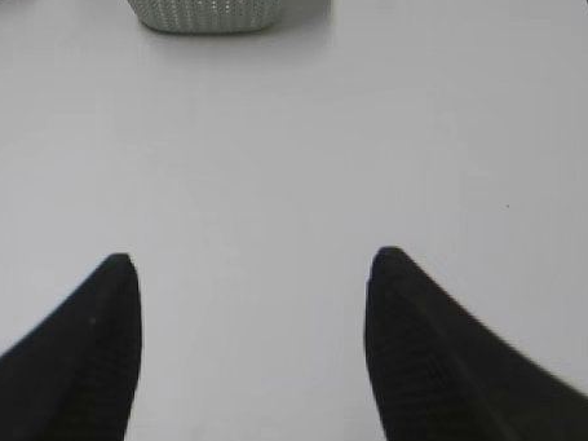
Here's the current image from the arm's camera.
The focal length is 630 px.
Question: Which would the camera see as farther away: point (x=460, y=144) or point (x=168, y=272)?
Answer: point (x=460, y=144)

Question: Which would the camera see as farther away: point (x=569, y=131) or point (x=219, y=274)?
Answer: point (x=569, y=131)

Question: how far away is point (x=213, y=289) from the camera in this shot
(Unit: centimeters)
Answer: 36.0

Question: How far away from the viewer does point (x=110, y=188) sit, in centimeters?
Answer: 39.5

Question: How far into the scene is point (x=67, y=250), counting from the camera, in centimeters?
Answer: 36.9

